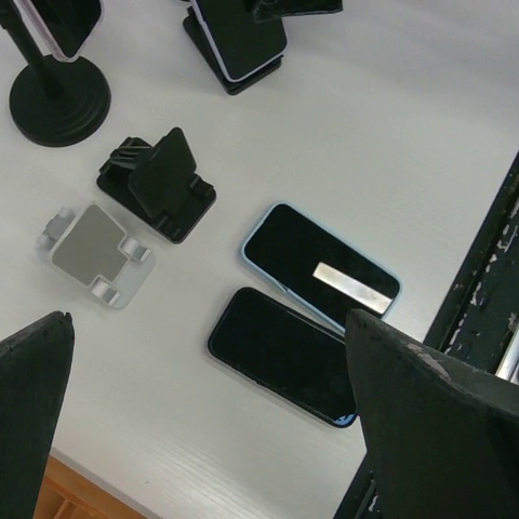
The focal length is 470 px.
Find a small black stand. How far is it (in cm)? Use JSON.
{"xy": [149, 178], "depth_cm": 40.5}
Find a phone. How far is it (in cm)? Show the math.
Position in the image: (287, 354)
Opposite edges: (275, 390), (313, 323)
Apparent size = √((313 − 275)² + (390 − 323)²) = 77 px
Actual size ≈ 7.1 cm
Depth = focal length × actual size ÷ apparent size = 470 × 7.1 ÷ 77 = 43.3 cm
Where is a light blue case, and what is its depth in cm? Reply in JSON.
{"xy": [295, 297], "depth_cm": 44.8}
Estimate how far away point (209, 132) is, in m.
0.507
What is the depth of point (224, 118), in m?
0.511
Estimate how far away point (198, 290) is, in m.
0.464
